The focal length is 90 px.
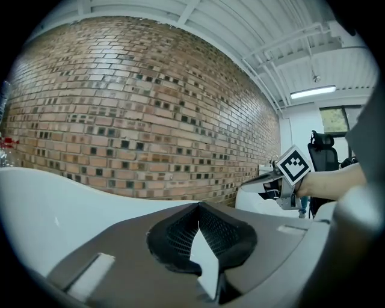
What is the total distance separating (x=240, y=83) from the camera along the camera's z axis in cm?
103.0

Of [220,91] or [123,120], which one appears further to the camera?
[220,91]

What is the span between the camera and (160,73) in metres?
0.520

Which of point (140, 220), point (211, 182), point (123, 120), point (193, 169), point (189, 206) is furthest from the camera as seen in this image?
point (211, 182)

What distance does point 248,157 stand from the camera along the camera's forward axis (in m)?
1.068

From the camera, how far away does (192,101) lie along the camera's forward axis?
2.156ft

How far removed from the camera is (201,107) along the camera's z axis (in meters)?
0.699

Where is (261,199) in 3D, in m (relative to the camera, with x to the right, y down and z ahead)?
(0.654, 0.440, 0.711)

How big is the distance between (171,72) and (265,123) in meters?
1.765

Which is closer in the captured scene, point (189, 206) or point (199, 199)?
point (189, 206)

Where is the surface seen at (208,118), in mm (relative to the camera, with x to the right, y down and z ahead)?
(122, -307, 736)

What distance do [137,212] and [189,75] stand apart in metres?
1.086

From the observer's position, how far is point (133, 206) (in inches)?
16.83

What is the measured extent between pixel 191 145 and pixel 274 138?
2.245 meters

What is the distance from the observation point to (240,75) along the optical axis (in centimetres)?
105.6

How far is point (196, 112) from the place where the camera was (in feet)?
2.225

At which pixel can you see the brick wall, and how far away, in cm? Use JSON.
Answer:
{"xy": [150, 108], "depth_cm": 51.4}

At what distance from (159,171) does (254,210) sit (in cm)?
82.4
